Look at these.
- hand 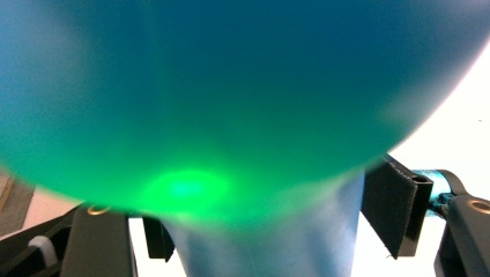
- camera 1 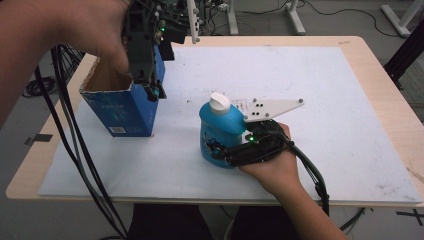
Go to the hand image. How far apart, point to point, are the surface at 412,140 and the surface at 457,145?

About 29 millimetres

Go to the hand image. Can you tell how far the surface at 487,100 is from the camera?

About 213 millimetres

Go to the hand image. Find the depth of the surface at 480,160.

About 171 millimetres

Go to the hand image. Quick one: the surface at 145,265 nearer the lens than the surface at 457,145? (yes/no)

Yes

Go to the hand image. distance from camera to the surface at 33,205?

About 1036 millimetres

